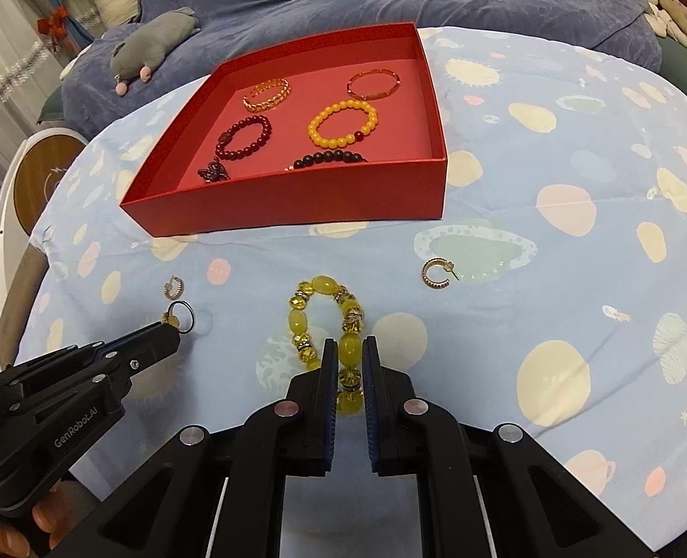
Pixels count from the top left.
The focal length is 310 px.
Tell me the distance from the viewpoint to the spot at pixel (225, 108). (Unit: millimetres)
316 mm.
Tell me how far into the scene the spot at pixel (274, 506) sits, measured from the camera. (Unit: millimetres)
44 mm.
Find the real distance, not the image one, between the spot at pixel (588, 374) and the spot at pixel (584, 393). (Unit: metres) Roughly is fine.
0.01 m.
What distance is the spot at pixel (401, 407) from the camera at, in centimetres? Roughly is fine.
7 cm.
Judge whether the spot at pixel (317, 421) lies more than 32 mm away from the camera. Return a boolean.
True
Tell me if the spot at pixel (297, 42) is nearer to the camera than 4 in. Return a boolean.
False
